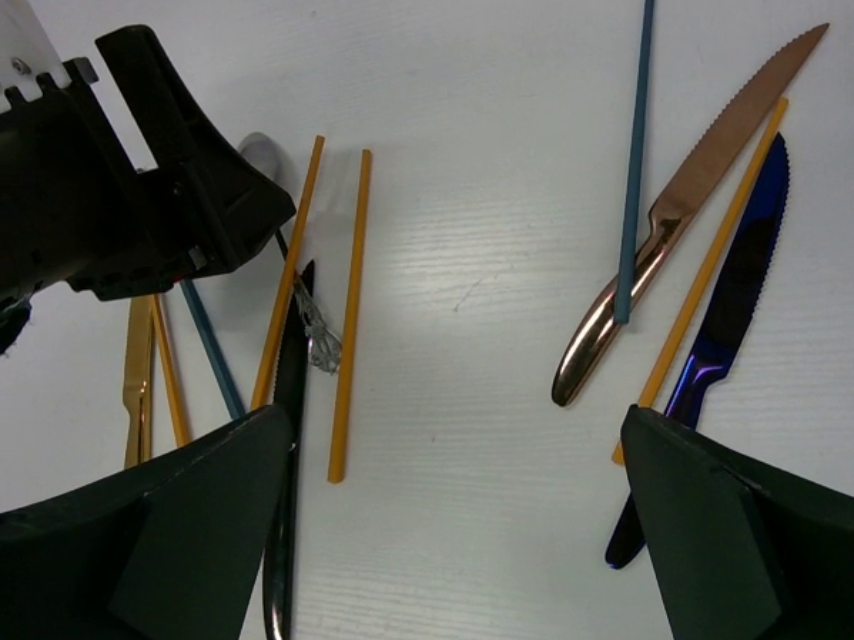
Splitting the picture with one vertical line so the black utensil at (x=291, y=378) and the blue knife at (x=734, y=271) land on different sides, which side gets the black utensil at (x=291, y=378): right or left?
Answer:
left
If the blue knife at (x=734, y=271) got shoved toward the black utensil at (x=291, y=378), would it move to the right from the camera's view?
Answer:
no
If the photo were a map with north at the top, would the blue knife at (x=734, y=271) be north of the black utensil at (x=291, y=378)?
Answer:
yes
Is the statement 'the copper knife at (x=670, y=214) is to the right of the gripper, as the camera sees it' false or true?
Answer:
true
